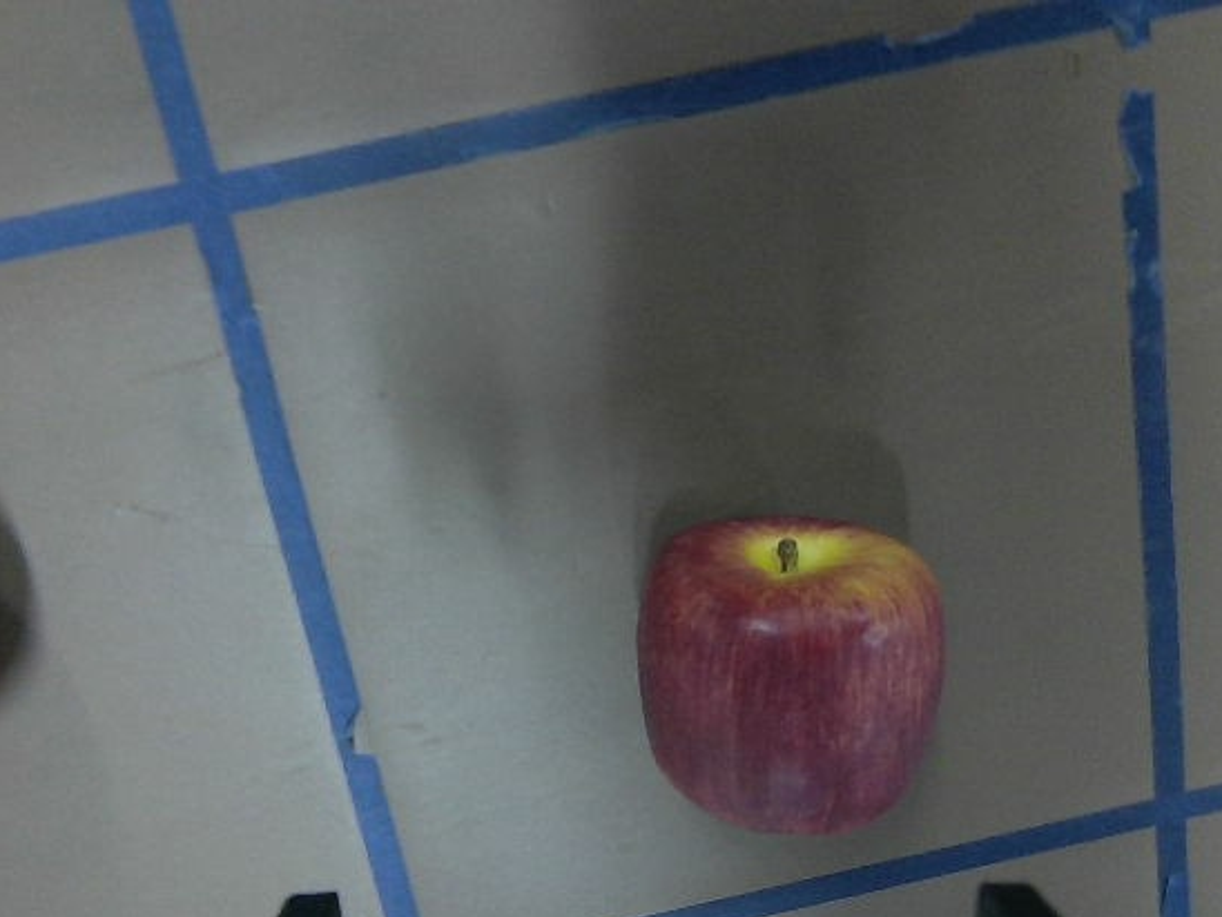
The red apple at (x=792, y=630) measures 7cm across.
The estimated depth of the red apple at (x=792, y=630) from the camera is 23cm.
